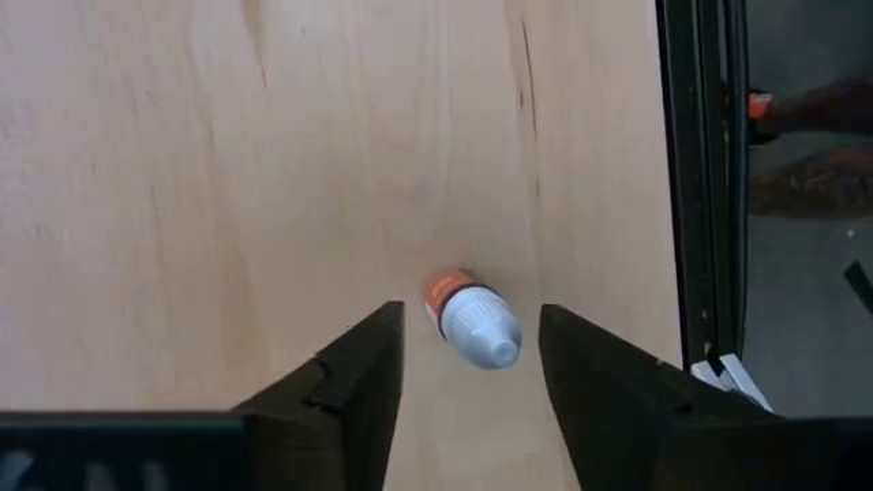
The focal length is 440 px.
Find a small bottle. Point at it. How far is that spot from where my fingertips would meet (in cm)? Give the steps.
Where the fingertips would meet: at (481, 326), depth ≈ 11.0 cm
Small bottle: at (468, 311), depth ≈ 10.7 cm
Ahead = object depth - fingertip depth = 10.7 - 11.0 = -0.3 cm
Right of the fingertips ≈ -0.3 cm
Down from the fingertips ≈ -0.4 cm
Straight-line distance = √(ahead² + right² + down²) = √((-0.3)² + (-0.3)² + (-0.4)²) = 0.6 cm
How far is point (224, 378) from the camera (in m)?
0.137
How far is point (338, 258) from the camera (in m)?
0.138
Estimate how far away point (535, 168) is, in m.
0.145
